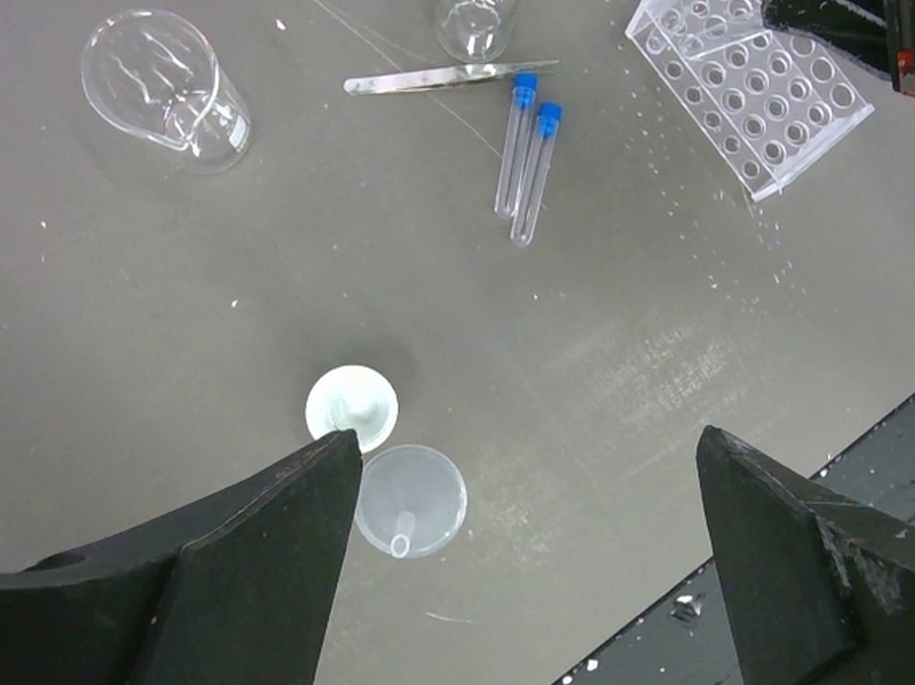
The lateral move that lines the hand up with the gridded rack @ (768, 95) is 15.1 centimeters to the right.
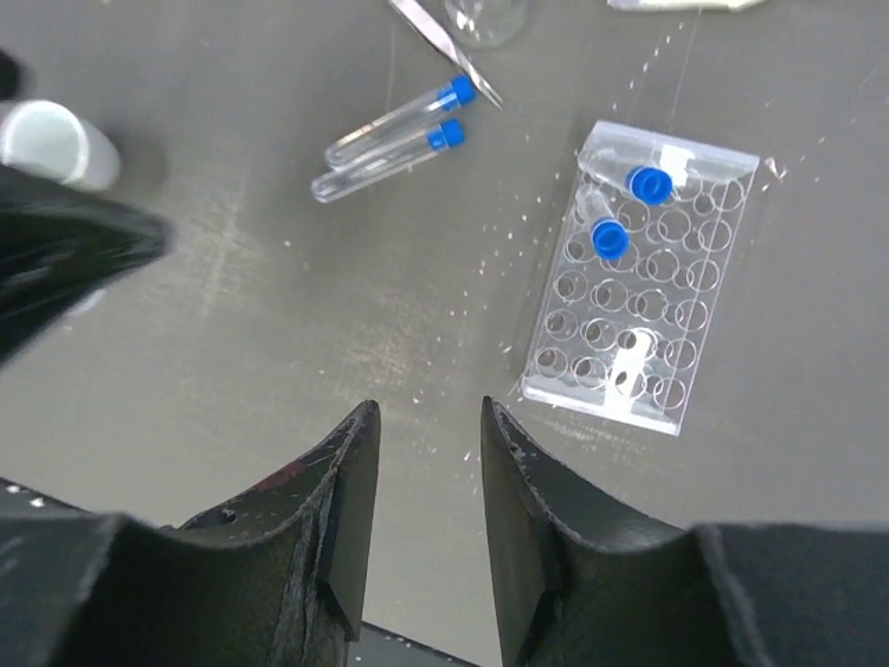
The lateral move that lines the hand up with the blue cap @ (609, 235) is 6.7 centimeters to the right.
